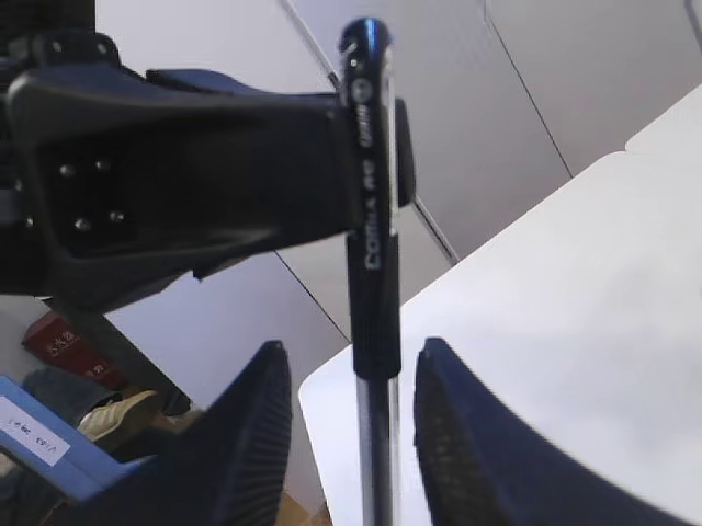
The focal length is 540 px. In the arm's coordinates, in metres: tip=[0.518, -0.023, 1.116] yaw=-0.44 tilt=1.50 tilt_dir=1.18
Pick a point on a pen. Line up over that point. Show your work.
Pen: pixel (372, 219)
Going straight down, the gripper lands at: (348, 355)
Error right in the picture ≈ 0.023 m
Error up in the picture ≈ -0.012 m (measured parallel to the ground, though from here the point appears above the landing spot)
Picture right, in the arm's axes = (cos(yaw), sin(yaw)) = (cos(-0.44), sin(-0.44)) = (0.905, -0.426)
Picture up, in the arm's axes = (-sin(yaw), cos(yaw)) = (0.426, 0.905)
Move = error right × picture right + error up × picture up = 0.023 × (0.905, -0.426) + (-0.012) × (0.426, 0.905) = (0.016, -0.021) m
Target = tip + move = (0.518, -0.023) + (0.016, -0.021) = (0.534, -0.044) m
Distance to move = √(0.016² + (-0.021)²) = 0.026 m
Lined up before the move (within 0.02 m)? 0.026 ≥ 0.02, so no
